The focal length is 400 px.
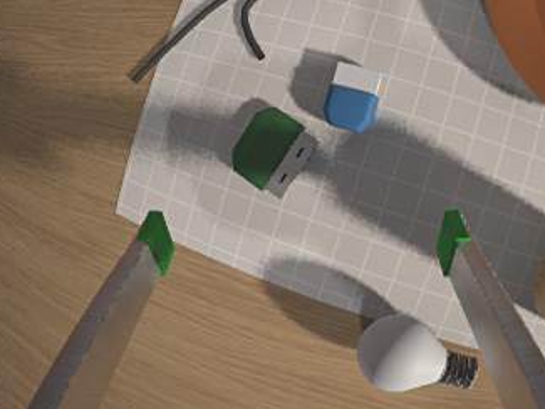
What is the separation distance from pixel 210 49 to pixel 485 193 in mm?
165

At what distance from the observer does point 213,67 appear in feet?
0.690

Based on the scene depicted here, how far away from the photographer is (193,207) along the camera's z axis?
0.715 feet

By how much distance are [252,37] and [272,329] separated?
155 mm

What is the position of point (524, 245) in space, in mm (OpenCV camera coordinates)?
(121, 23, 168)

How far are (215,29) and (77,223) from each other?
15.1cm

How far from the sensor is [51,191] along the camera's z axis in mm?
253

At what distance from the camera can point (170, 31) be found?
8.61 inches

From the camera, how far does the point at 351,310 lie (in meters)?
0.196

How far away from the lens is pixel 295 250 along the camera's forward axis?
7.96 inches

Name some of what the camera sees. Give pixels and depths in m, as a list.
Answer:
- bulb [410,357]: 0.154 m
- plug [272,151]: 0.195 m

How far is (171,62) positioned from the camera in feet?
0.716

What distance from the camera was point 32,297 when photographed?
26.7cm

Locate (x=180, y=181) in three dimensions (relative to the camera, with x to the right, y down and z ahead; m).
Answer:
(-0.052, -0.012, 0.220)
